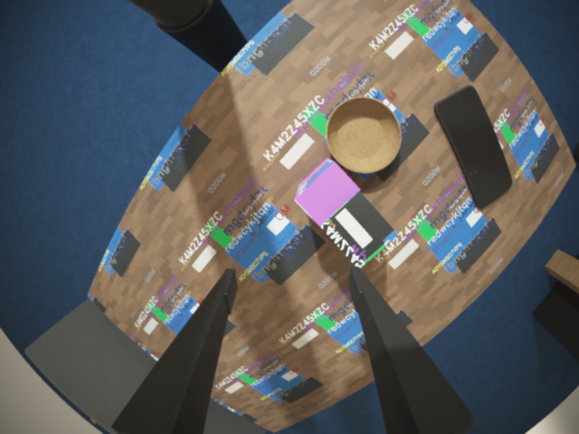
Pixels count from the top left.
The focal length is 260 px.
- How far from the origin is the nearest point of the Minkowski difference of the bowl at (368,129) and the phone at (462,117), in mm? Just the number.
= 65
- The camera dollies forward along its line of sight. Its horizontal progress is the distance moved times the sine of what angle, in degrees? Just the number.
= 15
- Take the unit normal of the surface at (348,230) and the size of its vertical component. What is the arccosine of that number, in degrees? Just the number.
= 16
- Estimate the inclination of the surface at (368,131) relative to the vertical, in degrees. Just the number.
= 90
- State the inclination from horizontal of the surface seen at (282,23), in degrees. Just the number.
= 0
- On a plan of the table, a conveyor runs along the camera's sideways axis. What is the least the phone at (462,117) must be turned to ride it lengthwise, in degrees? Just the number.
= 57
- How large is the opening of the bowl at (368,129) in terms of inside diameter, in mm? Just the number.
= 82
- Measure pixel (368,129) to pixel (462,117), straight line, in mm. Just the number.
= 131
